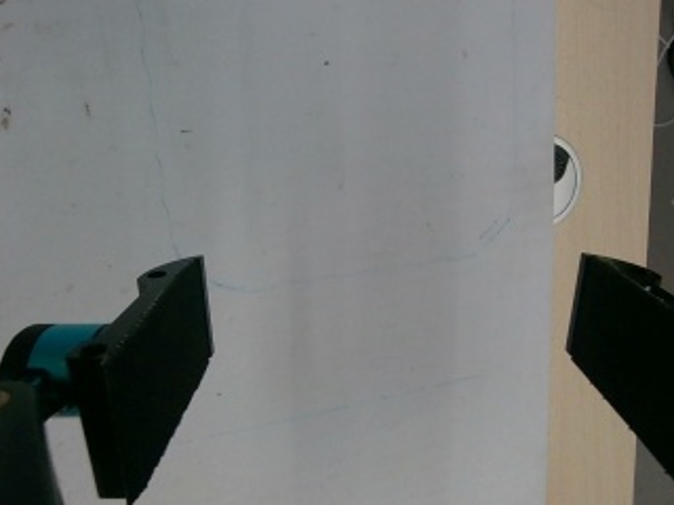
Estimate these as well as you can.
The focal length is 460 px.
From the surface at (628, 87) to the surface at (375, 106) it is 17.5 cm.
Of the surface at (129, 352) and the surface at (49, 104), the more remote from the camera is the surface at (49, 104).
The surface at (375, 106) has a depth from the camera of 21.7 cm.
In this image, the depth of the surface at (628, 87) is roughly 27.7 cm.
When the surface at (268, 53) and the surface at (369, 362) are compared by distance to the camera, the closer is the surface at (268, 53).
